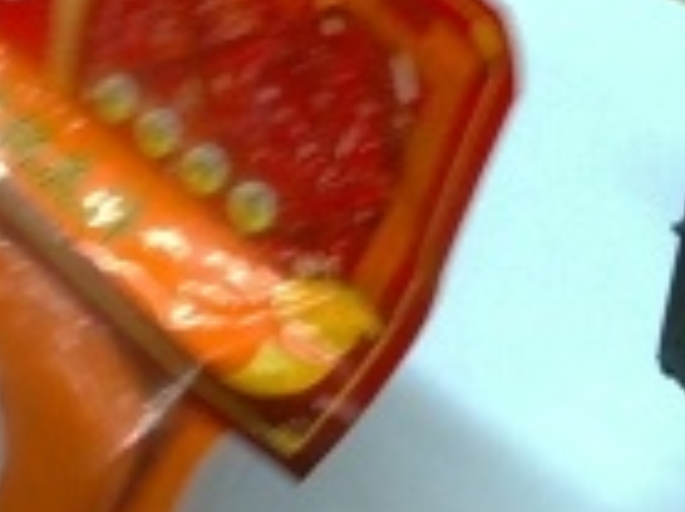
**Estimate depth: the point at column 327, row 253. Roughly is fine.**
Approximately 8 in.

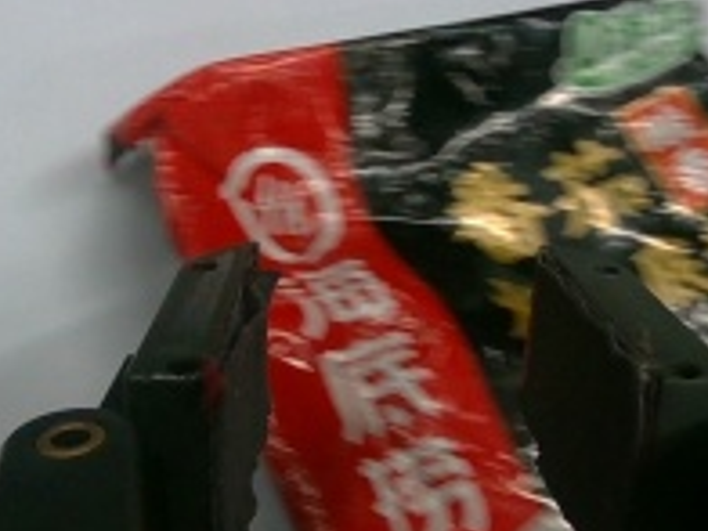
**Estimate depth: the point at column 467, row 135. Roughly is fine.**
Approximately 7 in.

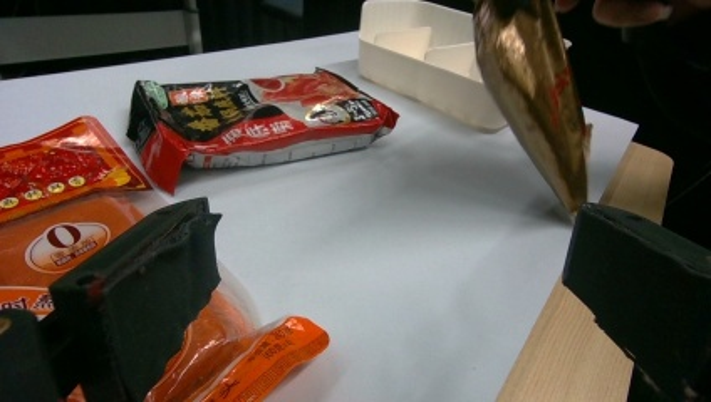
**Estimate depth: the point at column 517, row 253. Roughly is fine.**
Approximately 10 in.

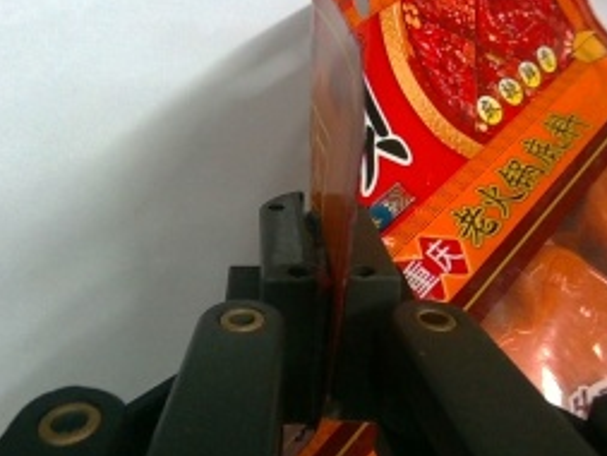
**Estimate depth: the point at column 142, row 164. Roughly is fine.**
Approximately 5 in.

